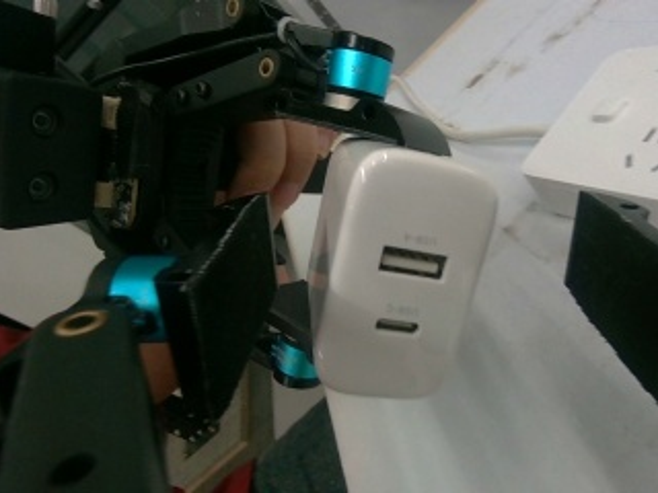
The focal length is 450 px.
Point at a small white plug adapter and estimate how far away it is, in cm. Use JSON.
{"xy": [410, 206], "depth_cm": 7.9}
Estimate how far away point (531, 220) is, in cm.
23.9
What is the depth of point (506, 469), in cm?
16.8
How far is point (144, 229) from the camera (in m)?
0.15
